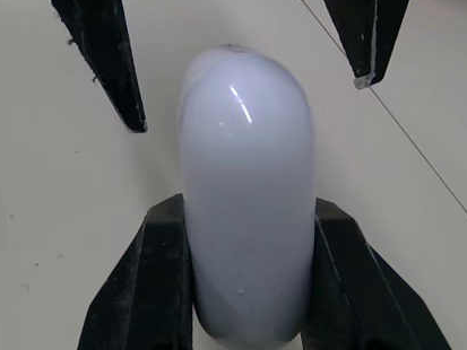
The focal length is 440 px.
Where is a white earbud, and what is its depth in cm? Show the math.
Location: (244, 125)
Edge pixels: (184, 200), (314, 197)
Size in the image = √((314 − 184)² + (200 − 197)²) = 130 px
Real size ≈ 2.0 cm
Distance = focal length × real size ÷ size in the image = 440 × 2.0 ÷ 130 = 6.8 cm
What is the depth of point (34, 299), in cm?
17.6
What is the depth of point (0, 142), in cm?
21.6
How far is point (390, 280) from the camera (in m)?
0.063
